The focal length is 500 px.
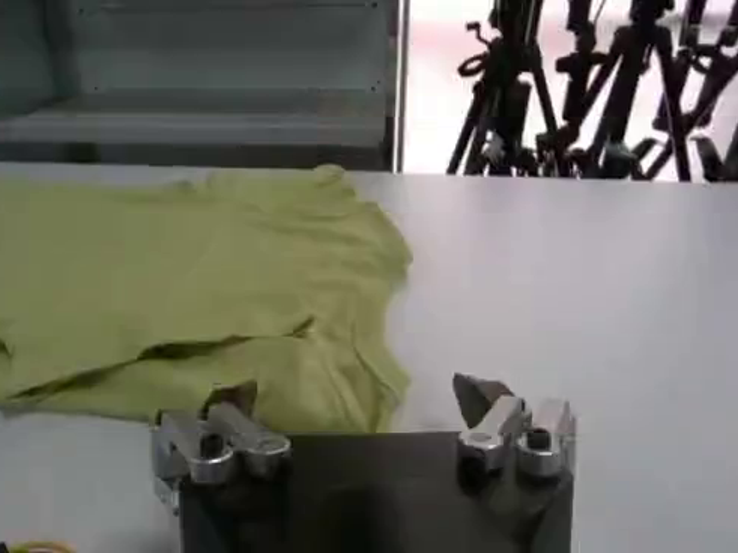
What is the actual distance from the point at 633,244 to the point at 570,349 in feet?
0.566

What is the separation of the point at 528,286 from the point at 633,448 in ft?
0.468

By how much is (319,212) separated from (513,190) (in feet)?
0.671

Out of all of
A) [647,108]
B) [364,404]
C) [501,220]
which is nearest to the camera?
[364,404]

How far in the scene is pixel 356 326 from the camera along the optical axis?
30.0 centimetres

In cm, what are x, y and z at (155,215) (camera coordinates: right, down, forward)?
(-19.9, -5.7, 45.6)

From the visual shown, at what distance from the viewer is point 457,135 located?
4.576 feet

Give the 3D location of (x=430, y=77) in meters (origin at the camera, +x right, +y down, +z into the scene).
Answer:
(0.160, -0.522, 1.323)

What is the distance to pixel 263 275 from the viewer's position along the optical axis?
0.358 meters

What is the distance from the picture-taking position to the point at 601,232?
0.430 meters

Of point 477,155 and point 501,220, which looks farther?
point 477,155

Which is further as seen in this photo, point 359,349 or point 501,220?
point 501,220

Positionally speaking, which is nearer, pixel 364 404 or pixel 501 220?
pixel 364 404

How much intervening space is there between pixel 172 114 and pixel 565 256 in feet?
3.358

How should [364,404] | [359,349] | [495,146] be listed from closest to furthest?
1. [364,404]
2. [359,349]
3. [495,146]

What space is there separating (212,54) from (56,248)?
109.0cm

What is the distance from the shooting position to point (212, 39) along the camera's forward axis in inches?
50.97

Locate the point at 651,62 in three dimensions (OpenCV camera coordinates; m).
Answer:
(0.597, -0.453, 1.080)

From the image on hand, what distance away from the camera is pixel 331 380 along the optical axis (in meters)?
0.257

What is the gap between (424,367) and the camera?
0.272m

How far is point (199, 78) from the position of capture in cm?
134.7

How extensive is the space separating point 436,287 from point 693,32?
1.140m

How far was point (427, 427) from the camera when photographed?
0.235 m
